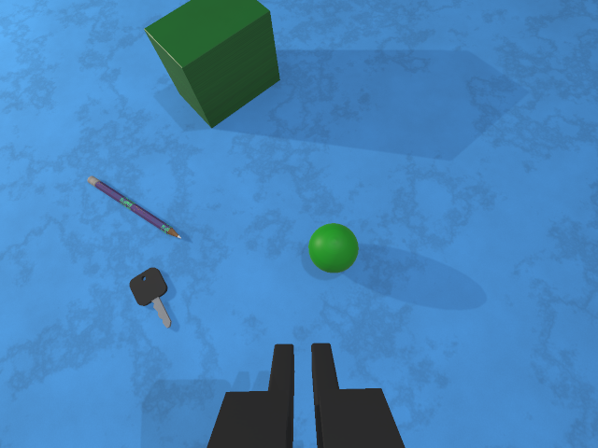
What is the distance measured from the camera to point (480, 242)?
0.921 feet

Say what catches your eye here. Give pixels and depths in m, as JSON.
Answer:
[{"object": "ball", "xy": [333, 247], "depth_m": 0.246}, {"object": "key", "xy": [150, 291], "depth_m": 0.278}, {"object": "pencil", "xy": [133, 206], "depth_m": 0.303}, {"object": "block", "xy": [217, 54], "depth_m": 0.276}]

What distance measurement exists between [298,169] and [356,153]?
0.057 m

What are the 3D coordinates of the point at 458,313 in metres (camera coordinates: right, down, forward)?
(0.126, 0.070, 0.262)

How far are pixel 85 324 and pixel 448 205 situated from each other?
325 millimetres

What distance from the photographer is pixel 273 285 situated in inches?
10.94

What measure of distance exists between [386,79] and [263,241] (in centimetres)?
21.3

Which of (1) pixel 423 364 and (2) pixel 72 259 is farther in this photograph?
(2) pixel 72 259

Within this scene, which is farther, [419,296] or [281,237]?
[281,237]

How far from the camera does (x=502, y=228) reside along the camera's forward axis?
28.4cm

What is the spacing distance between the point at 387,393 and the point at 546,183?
229 millimetres

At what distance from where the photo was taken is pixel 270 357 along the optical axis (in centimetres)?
25.8

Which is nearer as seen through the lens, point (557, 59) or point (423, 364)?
point (423, 364)

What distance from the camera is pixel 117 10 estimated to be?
40.5 centimetres

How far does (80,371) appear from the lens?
0.863 feet

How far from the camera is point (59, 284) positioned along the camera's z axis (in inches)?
11.37

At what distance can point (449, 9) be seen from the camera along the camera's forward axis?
1.229 feet

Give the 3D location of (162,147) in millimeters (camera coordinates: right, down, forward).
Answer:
(-137, -76, 332)
